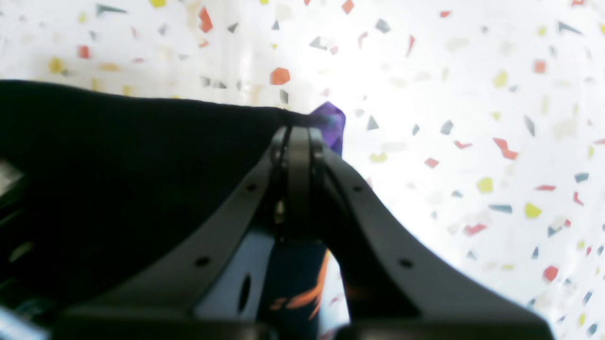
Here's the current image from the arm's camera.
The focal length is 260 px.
Measure the spot at (361, 51) to the spot at (454, 257), straight line. In metres, please. Just the number. Answer: 0.162
What is the Euclidean distance between the spot at (558, 324) and the spot at (547, 147)? In metres, please. Just the number. Answer: 0.134
Calculate the distance from the spot at (90, 43) to the spot at (559, 272). In metres, please. Just the number. Answer: 0.380
